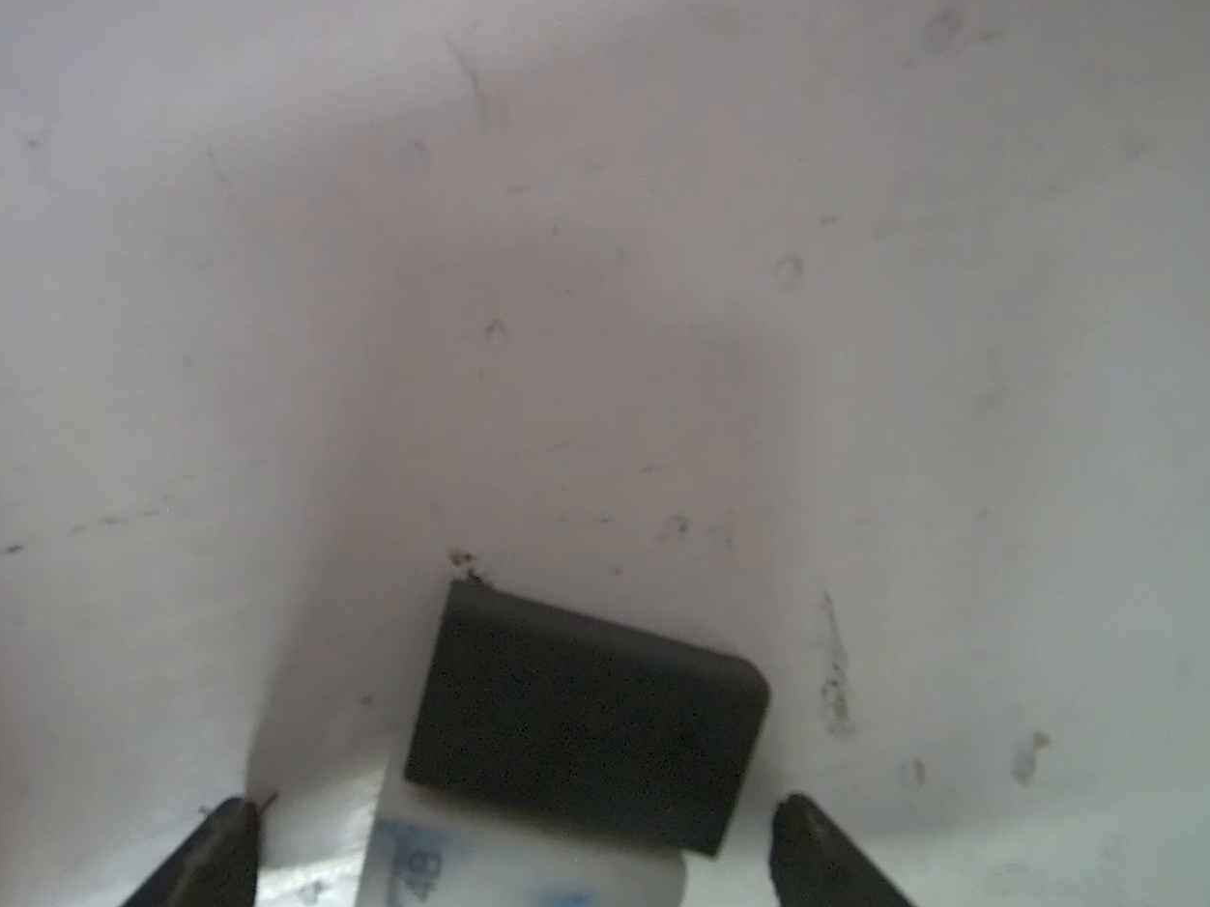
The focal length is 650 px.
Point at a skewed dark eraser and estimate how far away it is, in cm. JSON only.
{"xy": [590, 722], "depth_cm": 8.9}
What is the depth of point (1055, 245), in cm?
8.6
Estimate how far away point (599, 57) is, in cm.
8.1
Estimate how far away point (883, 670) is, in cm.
9.5
